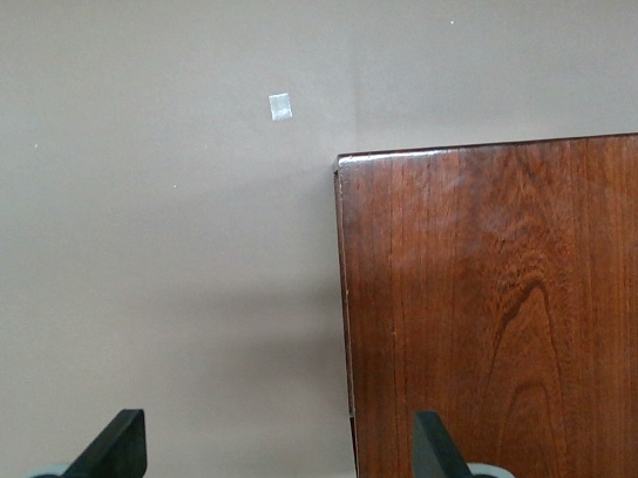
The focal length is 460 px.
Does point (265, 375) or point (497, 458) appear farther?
point (265, 375)

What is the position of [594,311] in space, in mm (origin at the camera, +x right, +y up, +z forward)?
(230, -61, 381)

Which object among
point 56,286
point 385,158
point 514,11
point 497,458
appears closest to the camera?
point 385,158

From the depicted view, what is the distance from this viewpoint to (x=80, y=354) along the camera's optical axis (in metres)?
0.601

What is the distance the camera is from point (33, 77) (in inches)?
21.99

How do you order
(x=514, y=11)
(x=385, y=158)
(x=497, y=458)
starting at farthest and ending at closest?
(x=514, y=11), (x=497, y=458), (x=385, y=158)

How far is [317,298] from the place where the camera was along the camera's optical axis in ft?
1.944

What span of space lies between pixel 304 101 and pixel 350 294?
28.7 centimetres

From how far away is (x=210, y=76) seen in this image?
55.9 cm

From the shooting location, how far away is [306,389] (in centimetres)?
60.7

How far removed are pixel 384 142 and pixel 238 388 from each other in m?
0.375

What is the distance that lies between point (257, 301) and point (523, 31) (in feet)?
1.534

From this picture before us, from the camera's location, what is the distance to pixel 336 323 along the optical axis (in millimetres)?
597

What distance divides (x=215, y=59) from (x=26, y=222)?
0.323 meters

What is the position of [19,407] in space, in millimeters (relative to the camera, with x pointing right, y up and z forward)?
(-416, -234, 610)

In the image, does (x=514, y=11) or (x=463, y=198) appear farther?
(x=514, y=11)

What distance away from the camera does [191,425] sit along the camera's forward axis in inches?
24.12

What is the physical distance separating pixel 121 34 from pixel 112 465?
1.846 ft

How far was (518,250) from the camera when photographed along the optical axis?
0.374m

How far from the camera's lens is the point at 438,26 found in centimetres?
55.3

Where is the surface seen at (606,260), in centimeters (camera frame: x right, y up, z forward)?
(23.7, -1.8, 37.6)

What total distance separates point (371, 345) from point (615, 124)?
436mm
